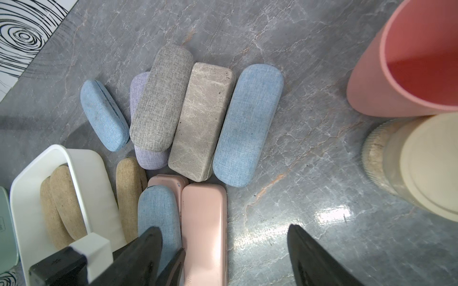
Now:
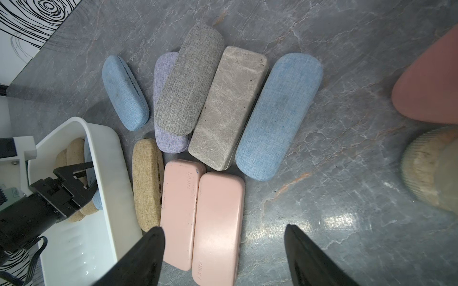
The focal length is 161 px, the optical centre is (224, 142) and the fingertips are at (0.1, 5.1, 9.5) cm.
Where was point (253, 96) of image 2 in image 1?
[223, 107]
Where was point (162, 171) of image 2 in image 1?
[145, 188]
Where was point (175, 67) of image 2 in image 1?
[147, 87]
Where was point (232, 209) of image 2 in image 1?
[215, 218]
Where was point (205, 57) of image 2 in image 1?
[175, 75]
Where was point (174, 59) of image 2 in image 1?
[147, 79]
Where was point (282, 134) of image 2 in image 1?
[252, 141]
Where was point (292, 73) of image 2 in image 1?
[255, 83]
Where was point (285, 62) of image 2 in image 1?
[248, 73]
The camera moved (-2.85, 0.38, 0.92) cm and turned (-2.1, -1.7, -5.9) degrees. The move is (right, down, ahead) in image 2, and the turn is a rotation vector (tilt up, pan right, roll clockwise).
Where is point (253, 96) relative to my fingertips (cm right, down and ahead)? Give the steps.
Same point in image 1: (223, 107)
Lens distortion: small
Corrected for the turn = (223, 107) rotated by (2.1, 1.7, 5.9) degrees = (232, 101)
Parallax in x = 232 - 253 = -21 px
Pixels from centre = 232 - 224 = 8 px
Depth = (focal length * move right - pixels from centre * move ahead) / parallax = (161 * (-2.85) - 8 * 0.92) / (-21) = (-458.85 - 7.36) / (-21) = -466.21 / (-21) = 22.2 cm
Right of the camera: about 3.9 cm
Down from the camera: about -6.0 cm
Offset = (right, down, depth) - fingertips = (3.9, -6.0, 22.2) - (0.1, 5.1, 9.5) = (3.8, -11.1, 12.7) cm
Is that point where the fingertips would close? no
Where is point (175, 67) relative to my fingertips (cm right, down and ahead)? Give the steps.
Same point in image 1: (147, 87)
Lens distortion: small
Corrected for the turn = (147, 87) rotated by (2.1, 1.7, 5.9) degrees = (158, 74)
Parallax in x = 158 - 175 = -17 px
Pixels from centre = 158 - 224 = -66 px
Depth = (focal length * move right - pixels from centre * move ahead) / parallax = (161 * (-2.85) - (-66) * 0.92) / (-17) = (-458.85 - (-60.72)) / (-17) = -398.13 / (-17) = 23.4 cm
Right of the camera: about -7.2 cm
Down from the camera: about -10.3 cm
Offset = (right, down, depth) - fingertips = (-7.2, -10.3, 23.4) - (0.1, 5.1, 9.5) = (-7.3, -15.4, 13.9) cm
Is that point where the fingertips would close? no
